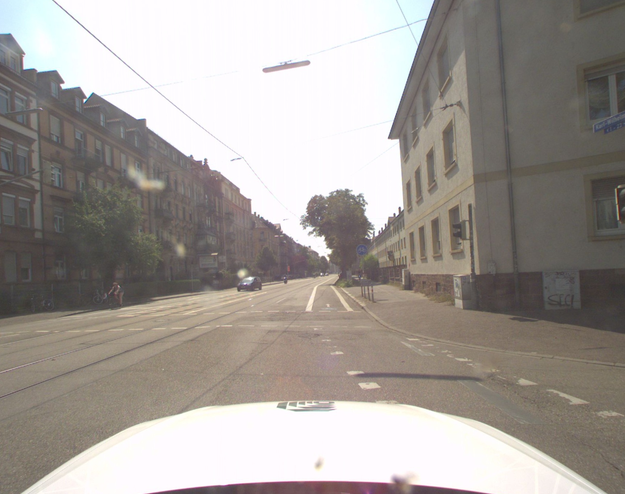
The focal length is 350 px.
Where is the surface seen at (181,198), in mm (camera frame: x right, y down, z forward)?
(-18421, -6633, 49280)

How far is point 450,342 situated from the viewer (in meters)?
7.65

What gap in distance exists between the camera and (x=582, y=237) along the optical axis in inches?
391

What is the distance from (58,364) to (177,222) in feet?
142

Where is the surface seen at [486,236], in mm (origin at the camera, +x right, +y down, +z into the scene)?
(5263, -281, 10908)

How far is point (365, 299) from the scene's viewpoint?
1772 cm

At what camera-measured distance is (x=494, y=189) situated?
10.9m

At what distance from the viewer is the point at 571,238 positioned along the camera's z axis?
10.1 meters

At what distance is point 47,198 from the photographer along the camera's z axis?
86.2 feet

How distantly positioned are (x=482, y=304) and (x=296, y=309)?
730cm

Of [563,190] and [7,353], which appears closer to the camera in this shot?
[7,353]

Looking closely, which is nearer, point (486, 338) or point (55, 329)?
point (486, 338)

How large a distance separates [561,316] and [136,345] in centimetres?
1054

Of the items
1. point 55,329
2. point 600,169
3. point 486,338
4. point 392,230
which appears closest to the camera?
point 486,338

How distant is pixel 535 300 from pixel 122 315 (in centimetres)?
1621

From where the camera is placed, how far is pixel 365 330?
949 cm

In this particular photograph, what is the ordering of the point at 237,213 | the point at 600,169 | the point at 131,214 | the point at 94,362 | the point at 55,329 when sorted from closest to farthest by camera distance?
1. the point at 94,362
2. the point at 600,169
3. the point at 55,329
4. the point at 131,214
5. the point at 237,213

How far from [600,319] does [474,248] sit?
376 centimetres

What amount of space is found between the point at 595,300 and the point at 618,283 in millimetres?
663

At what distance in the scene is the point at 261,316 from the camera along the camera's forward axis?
12848 millimetres

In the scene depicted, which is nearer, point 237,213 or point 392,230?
point 392,230

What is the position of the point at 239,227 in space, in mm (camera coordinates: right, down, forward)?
(-16025, -3957, 75939)

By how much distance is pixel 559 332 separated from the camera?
7.62 m
